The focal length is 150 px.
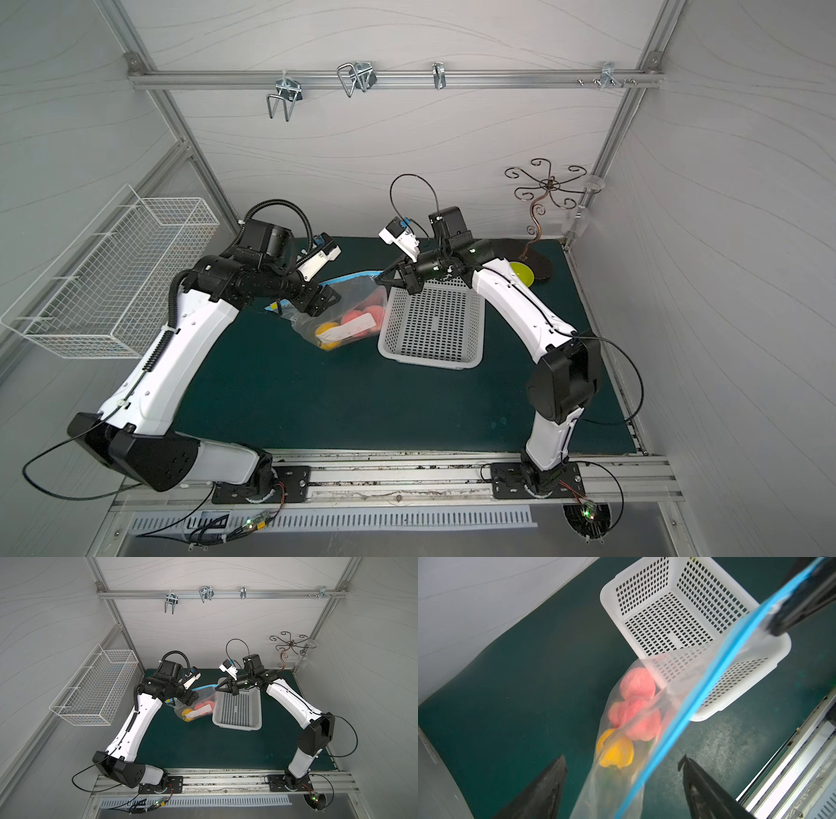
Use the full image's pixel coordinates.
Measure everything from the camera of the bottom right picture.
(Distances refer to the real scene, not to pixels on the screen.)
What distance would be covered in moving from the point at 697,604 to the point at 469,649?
636 mm

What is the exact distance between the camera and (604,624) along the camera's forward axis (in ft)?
1.411

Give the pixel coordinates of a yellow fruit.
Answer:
(615, 751)

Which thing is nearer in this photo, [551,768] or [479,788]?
[551,768]

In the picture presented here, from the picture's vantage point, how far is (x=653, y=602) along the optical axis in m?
0.428

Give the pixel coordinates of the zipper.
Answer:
[712,675]

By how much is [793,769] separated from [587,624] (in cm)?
61.1

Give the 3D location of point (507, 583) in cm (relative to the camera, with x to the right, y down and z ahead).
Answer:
(-29.4, -23.5, 36.6)

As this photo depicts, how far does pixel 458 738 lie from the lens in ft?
1.262

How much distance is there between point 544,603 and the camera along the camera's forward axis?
1.496ft

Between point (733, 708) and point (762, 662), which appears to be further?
point (733, 708)

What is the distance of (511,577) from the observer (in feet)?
1.188

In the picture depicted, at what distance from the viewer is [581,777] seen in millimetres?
354

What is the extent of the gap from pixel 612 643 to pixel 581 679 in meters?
0.129

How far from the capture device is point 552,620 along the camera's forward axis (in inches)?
17.40

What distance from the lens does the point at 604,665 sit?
40.5cm

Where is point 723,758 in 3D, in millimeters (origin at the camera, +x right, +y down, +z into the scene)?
(232, 163, 344)

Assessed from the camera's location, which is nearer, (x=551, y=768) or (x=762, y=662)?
(x=551, y=768)

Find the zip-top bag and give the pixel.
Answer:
[610,795]

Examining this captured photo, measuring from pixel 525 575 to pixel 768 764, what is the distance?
29.02 inches
